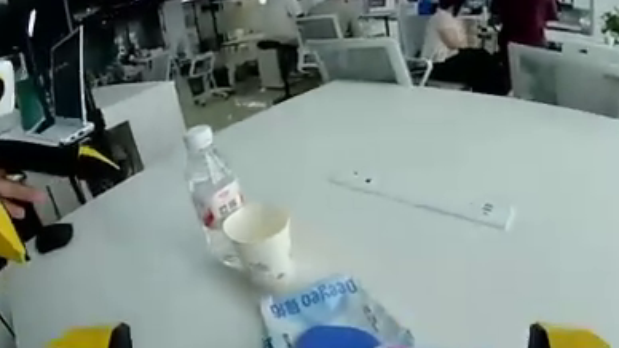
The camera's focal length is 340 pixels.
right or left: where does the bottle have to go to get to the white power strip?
Right.
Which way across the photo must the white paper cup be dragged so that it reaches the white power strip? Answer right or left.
Right.
